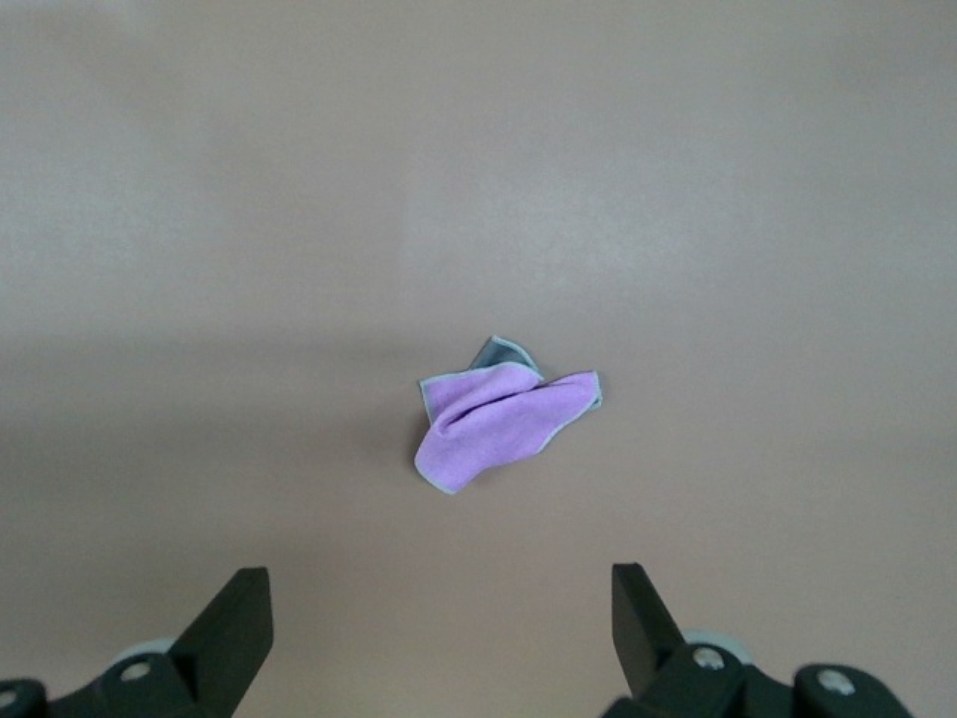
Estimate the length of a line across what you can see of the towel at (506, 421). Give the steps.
Actual span ≈ 11.8 cm
Edges: (471, 364), (528, 457)
Span in the image = sqrt((528 - 471)^2 + (457 - 364)^2) = 109 px
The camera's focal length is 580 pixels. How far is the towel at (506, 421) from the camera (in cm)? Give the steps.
Distance = focal length * actual span / span in the image = 580 * 11.8 / 109 = 62.8 cm
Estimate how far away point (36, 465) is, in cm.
63.6
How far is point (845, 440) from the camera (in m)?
0.64
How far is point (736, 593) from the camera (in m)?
0.66
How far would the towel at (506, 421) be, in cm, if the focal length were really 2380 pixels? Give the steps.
Distance = focal length * actual span / span in the image = 2380 * 11.8 / 109 = 257.7 cm
